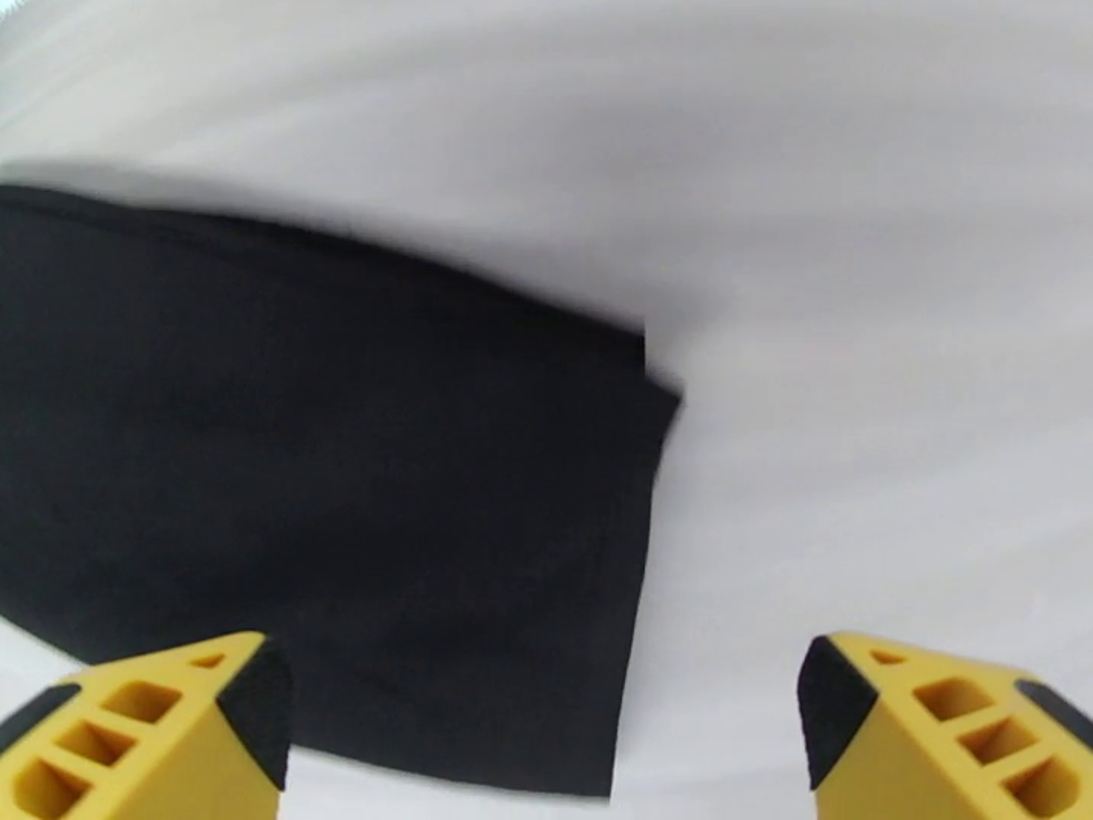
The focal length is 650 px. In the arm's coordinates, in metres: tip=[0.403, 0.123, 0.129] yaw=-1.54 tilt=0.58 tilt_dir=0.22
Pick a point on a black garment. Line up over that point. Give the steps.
Black garment: pixel (355, 451)
Going straight down, the gripper lands at: (605, 548)
Error right in the image ≈ -0.086 m
Error up in the image ≈ 0.031 m
Image right, in the arm's axes = (cos(yaw), sin(yaw)) = (cos(-1.54), sin(-1.54)) = (0.031, -1.000)
Image up, in the arm's axes = (-sin(yaw), cos(yaw)) = (1.000, 0.031)
Move = error right × image right + error up × image up = -0.086 × (0.031, -1.000) + 0.031 × (1.000, 0.031) = (0.028, 0.087) m
New position = tip + move = (0.403, 0.123) + (0.028, 0.087) = (0.431, 0.210) m
Distance to move = √(0.028² + 0.087²) = 0.091 m
Lined up before the move (within 0.02 m)? 0.091 ≥ 0.02, so no
